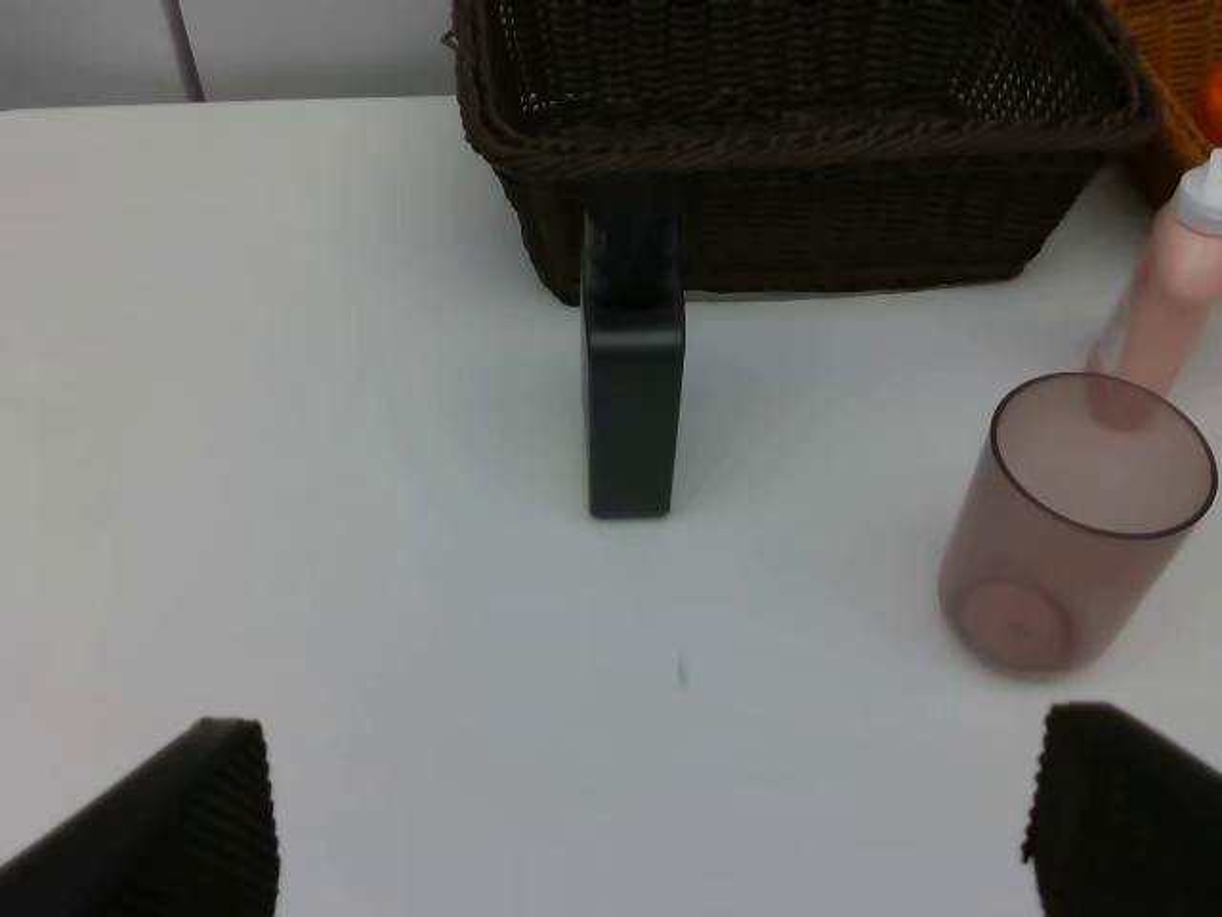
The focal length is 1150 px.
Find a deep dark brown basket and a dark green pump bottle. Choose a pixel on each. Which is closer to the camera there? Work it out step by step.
Deep dark brown basket: at (802, 191), depth ≈ 48.5 cm
Dark green pump bottle: at (631, 392), depth ≈ 40.2 cm
Compare the depths: 40.2 < 48.5
Closer to the camera: dark green pump bottle
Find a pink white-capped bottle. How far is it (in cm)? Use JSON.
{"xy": [1163, 308], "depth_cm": 45.1}
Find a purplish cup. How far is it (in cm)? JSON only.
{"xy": [1074, 526], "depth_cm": 35.1}
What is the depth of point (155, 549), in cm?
44.8
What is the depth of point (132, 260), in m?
0.551
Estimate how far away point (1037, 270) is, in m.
0.571
